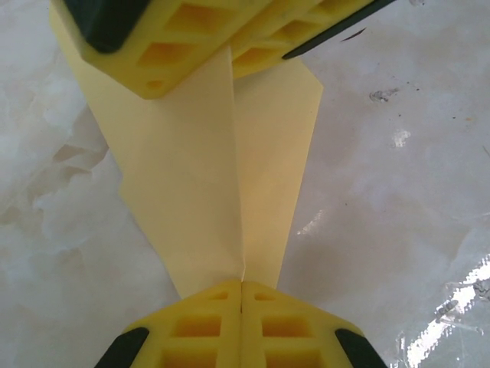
Question: Could you estimate how far the paper plane at 200,185 is from the camera? (in inches) Digits only.
Answer: 4.1

Question: The gripper should point straight at the paper plane at 200,185. How far must it move in each in-plane direction? (in inches)
Answer: left by 0.6 and up by 1.1

